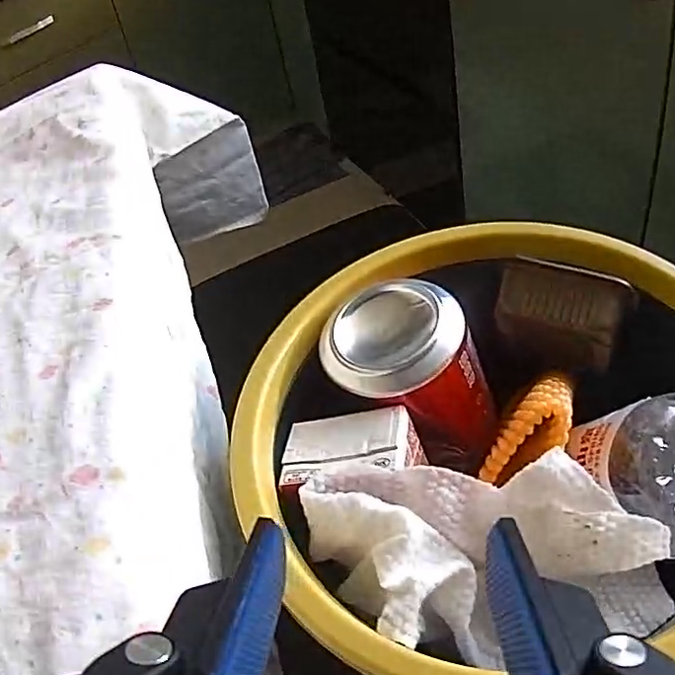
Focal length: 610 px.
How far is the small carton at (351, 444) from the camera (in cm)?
25.7
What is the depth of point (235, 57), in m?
1.442
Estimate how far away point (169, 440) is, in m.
0.204
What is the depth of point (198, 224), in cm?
56.2
